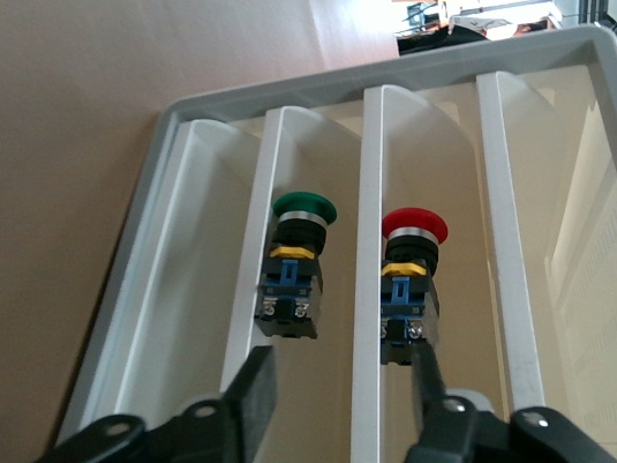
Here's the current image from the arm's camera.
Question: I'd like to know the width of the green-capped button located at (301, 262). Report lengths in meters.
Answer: 0.030

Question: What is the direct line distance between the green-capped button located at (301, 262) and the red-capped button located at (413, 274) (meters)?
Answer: 0.060

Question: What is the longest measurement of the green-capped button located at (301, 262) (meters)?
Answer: 0.080

